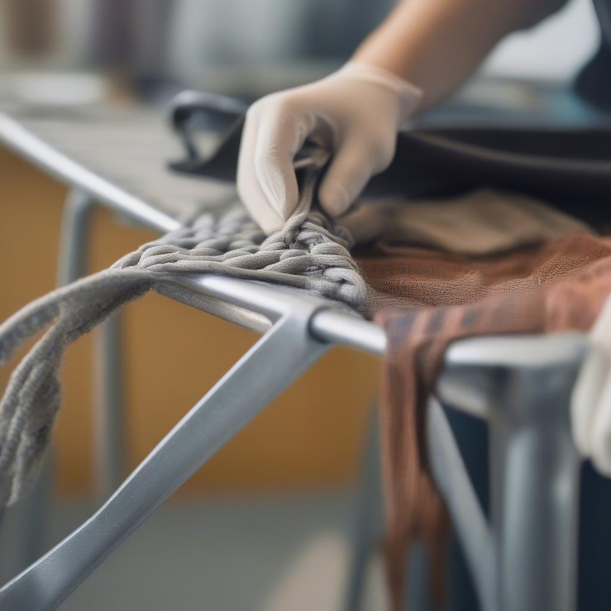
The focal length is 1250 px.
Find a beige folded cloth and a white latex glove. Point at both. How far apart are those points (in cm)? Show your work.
Beige folded cloth: pixel (460, 222), depth ≈ 80.7 cm
White latex glove: pixel (329, 124), depth ≈ 84.2 cm
Offset across the image ≈ 10.8 cm
Depth offset = 84.2 - 80.7 = 3.5 cm
Straight-line distance = √(offset across the image² + depth offset²) = √(10.8² + 3.5²) = 11.4 cm
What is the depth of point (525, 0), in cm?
100.9
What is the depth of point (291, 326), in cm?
62.6
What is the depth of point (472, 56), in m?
0.994
